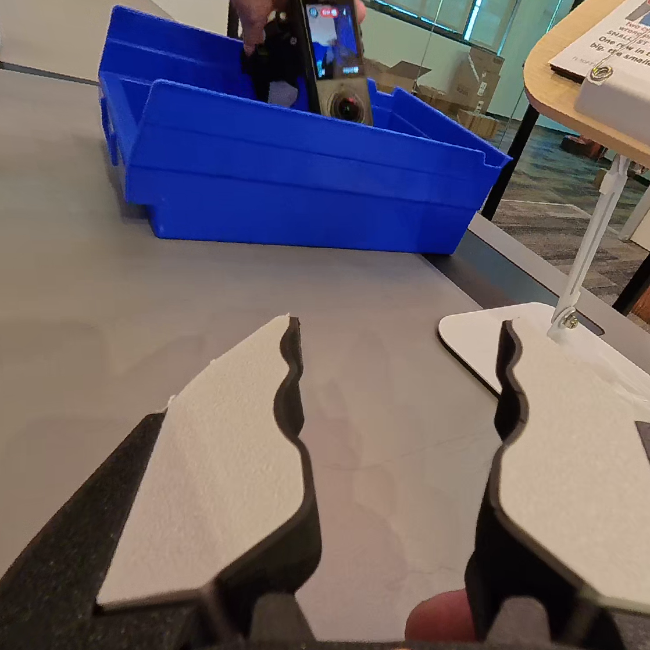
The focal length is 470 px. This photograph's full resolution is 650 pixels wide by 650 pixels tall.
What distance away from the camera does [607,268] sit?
2.875 metres

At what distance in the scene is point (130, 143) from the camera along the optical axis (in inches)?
12.91

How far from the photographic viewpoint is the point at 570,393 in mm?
88

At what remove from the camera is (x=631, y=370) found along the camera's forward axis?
346 mm

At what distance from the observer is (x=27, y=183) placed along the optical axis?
0.369 m

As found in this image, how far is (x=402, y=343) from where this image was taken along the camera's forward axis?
0.311m

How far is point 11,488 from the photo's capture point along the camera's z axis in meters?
0.182

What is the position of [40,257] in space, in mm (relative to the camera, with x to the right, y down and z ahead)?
(-155, -35, 301)

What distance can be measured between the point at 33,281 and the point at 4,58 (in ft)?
2.018

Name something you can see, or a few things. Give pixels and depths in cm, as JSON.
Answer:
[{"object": "blue bin", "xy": [299, 187], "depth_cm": 35.3}]

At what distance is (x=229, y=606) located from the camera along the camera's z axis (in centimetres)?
6.4

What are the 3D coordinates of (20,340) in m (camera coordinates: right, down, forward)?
(-0.136, 0.010, 0.243)

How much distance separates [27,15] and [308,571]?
1.150m
